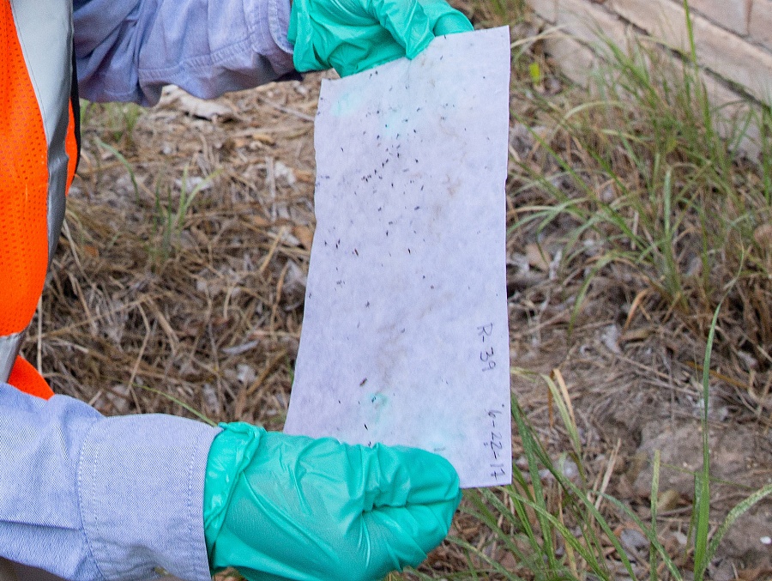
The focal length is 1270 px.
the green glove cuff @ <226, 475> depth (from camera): 76.8 cm
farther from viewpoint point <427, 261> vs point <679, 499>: Point <679, 499>
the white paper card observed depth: 85.8 cm
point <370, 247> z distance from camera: 88.2 cm
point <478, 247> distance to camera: 82.4 cm
